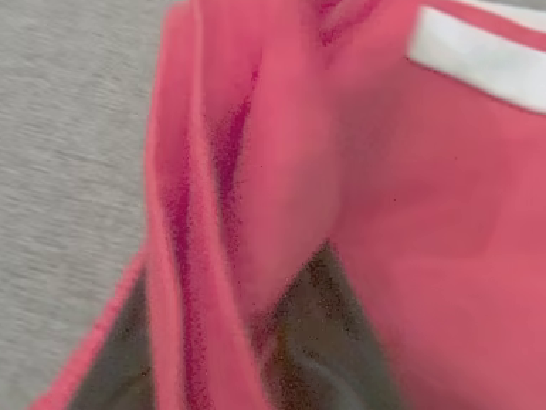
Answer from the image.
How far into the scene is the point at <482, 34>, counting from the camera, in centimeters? 16.6 cm
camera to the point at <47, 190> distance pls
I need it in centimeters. 17.1 cm
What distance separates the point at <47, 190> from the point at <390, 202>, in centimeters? 8.5 cm
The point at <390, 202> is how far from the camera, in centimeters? 14.4 cm
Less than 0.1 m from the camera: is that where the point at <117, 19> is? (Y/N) N
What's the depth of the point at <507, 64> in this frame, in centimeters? 16.2 cm
